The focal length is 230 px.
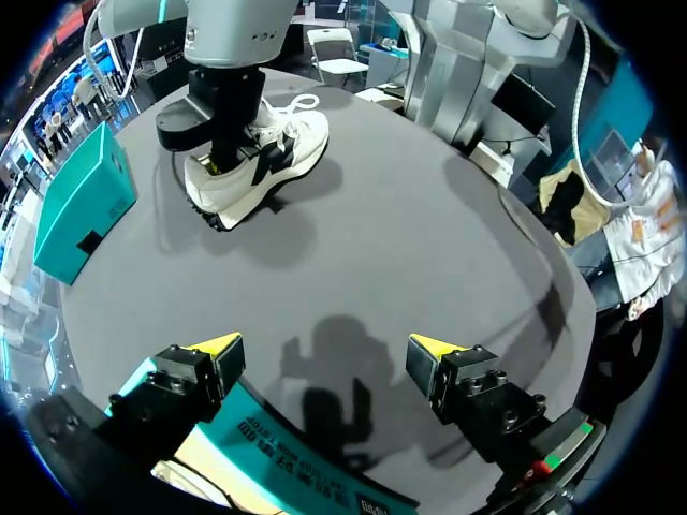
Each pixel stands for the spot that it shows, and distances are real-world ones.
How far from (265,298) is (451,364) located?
258 mm

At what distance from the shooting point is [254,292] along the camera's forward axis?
0.289 metres

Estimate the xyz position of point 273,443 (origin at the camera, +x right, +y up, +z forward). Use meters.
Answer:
(-0.075, -0.223, 0.195)

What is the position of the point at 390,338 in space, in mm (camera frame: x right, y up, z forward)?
(69, -105, 273)

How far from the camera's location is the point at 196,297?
0.914 feet

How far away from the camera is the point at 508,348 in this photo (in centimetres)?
26.4

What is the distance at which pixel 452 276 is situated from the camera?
311mm

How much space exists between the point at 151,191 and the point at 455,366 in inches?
21.94

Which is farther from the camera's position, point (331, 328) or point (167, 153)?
point (167, 153)

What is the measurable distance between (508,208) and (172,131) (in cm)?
56.9

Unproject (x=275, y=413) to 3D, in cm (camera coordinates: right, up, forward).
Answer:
(-7.5, -19.4, 22.5)

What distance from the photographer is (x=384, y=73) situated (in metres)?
0.958

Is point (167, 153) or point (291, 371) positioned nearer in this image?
point (291, 371)

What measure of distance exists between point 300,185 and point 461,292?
309mm

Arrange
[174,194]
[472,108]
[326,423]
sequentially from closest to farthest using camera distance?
[326,423] < [174,194] < [472,108]

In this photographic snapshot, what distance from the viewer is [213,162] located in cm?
26.7

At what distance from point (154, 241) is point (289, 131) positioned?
305mm

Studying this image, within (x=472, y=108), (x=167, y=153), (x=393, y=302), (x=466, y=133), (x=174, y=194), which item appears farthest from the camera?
(x=466, y=133)

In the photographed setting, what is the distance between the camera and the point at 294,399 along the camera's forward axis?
235 mm

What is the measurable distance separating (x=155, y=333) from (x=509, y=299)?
0.571m

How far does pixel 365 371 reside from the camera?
254 mm

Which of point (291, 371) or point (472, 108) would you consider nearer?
point (291, 371)

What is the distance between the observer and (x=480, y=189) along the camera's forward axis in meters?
0.391
